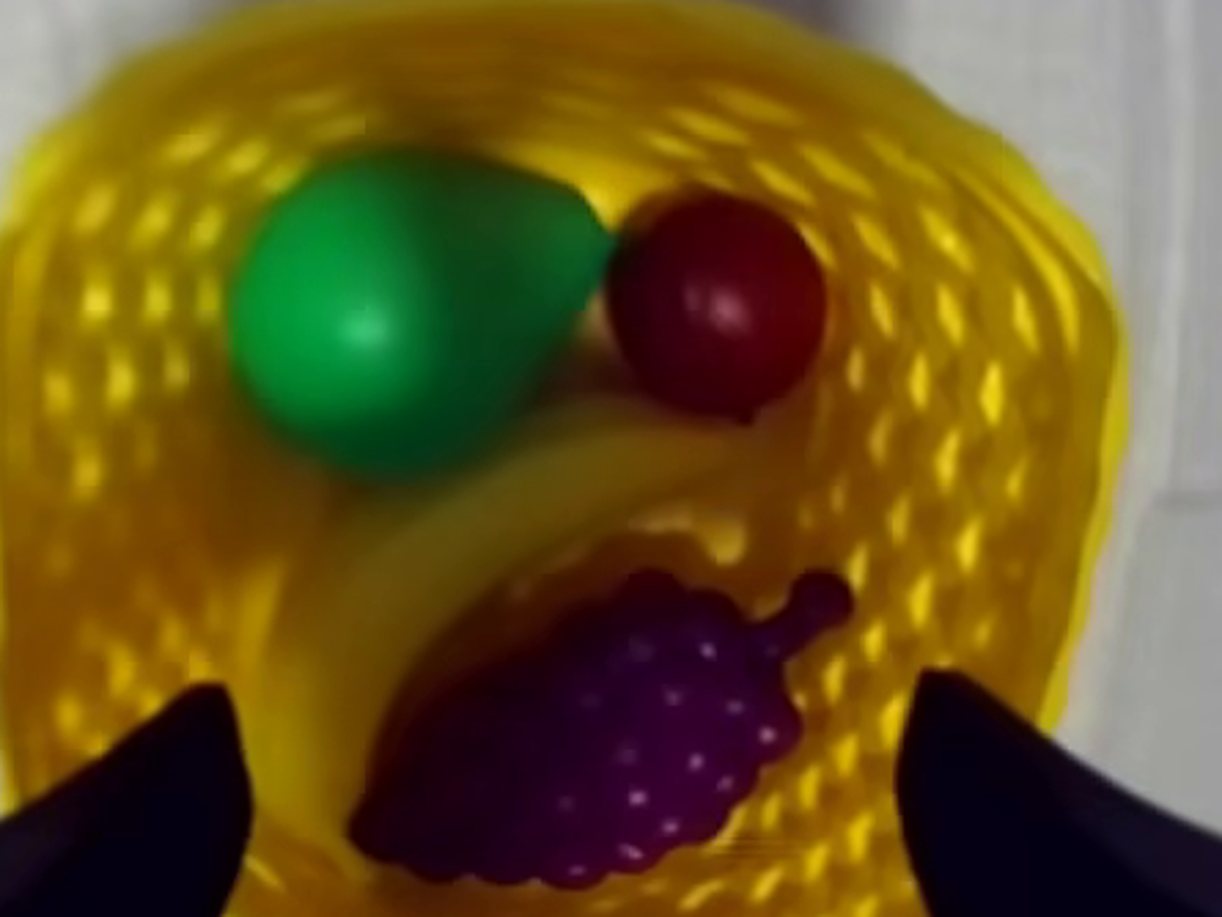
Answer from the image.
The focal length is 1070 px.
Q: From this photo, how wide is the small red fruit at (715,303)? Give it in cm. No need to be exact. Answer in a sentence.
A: The small red fruit at (715,303) is roughly 4 centimeters across.
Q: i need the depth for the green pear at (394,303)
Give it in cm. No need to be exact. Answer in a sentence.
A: In this image, the depth of the green pear at (394,303) is roughly 19 centimeters.
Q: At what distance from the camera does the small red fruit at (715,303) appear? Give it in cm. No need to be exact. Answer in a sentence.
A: The distance from the camera to the small red fruit at (715,303) is 21 centimeters.
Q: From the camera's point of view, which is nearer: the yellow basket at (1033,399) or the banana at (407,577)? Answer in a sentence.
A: Of the yellow basket at (1033,399) and the banana at (407,577), the lower depth value goes to the yellow basket.
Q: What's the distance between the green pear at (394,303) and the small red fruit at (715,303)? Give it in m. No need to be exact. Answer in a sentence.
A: Between the green pear at (394,303) and the small red fruit at (715,303), the distance is 0.06 meters.
